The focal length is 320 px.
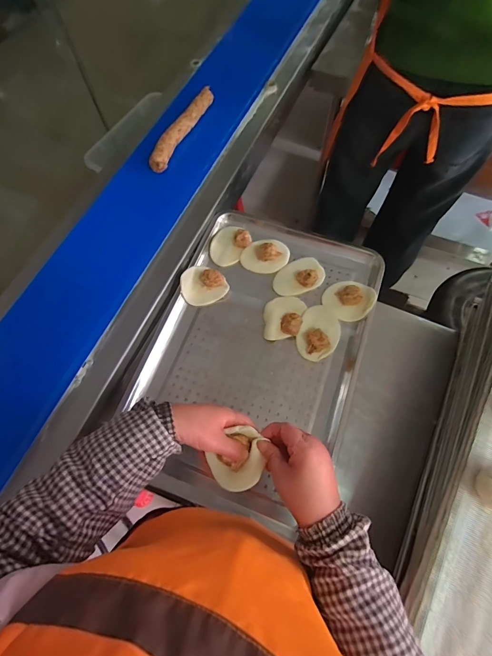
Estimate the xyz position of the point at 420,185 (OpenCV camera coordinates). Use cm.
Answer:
(48.6, -39.5, 90.1)

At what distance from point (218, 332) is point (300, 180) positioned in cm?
134.7

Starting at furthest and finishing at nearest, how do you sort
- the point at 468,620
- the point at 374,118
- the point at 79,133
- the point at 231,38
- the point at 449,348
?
the point at 79,133
the point at 231,38
the point at 374,118
the point at 449,348
the point at 468,620

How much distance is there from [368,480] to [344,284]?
37.5 centimetres

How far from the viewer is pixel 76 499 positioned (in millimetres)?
315

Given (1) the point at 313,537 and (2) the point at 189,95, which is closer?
(1) the point at 313,537

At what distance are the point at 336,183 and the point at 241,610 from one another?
3.459 ft

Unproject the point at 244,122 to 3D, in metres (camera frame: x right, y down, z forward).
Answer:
(-0.004, -0.528, 0.833)

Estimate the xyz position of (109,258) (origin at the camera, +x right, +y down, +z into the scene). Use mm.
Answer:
(-299, -152, 712)

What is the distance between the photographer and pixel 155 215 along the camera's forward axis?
0.710m

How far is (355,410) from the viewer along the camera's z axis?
59.5cm

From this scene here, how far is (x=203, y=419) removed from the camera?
0.389 m

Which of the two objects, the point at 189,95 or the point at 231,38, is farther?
the point at 231,38

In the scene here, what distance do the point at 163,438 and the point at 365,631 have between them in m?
0.257

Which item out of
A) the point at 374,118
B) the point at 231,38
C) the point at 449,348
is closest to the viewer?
the point at 449,348

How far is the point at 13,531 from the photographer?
11.37 inches

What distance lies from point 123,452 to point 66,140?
123.2 cm

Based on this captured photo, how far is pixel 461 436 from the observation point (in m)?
0.464

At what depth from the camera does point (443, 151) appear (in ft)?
2.570

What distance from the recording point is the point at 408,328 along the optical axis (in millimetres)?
653

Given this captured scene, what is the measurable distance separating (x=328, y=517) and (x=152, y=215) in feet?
2.128

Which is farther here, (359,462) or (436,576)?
(359,462)

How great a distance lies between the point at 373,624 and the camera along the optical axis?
0.288m
